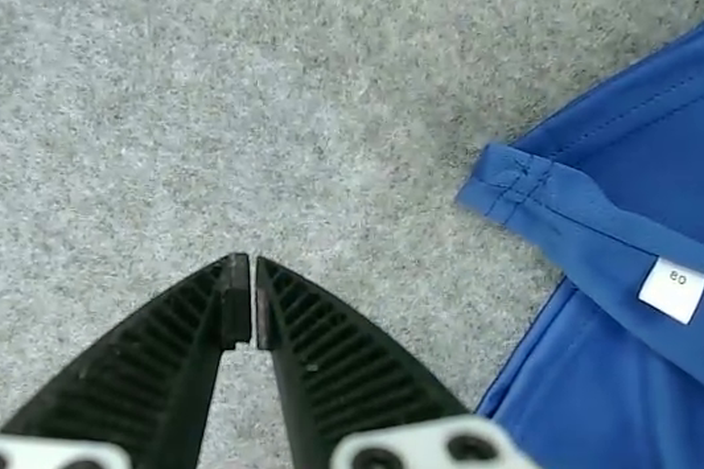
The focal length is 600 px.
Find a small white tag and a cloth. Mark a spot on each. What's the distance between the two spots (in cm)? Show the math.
Small white tag: pixel (671, 288), depth ≈ 20.1 cm
Cloth: pixel (604, 391), depth ≈ 22.3 cm
Difference in the image plane ≈ 4.4 cm
Depth difference = 22.3 − 20.1 = 2.2 cm
Total distance = √(difference in the image plane² + depth difference²) = √(4.4² + 2.2²) = 4.9 cm
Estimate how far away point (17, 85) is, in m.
0.206
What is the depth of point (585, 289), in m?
0.210
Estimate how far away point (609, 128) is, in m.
0.199
